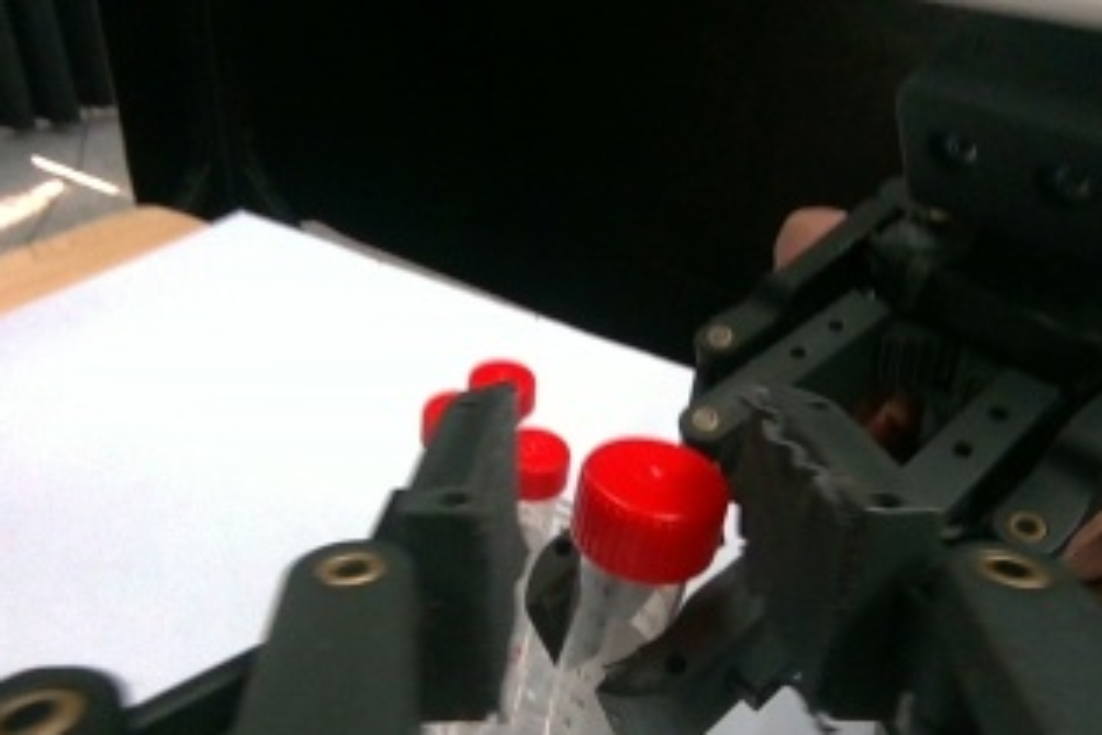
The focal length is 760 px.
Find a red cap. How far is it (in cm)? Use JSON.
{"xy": [652, 488], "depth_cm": 10.5}
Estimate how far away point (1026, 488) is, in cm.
12.3
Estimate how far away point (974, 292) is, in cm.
14.8
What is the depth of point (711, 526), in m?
0.10
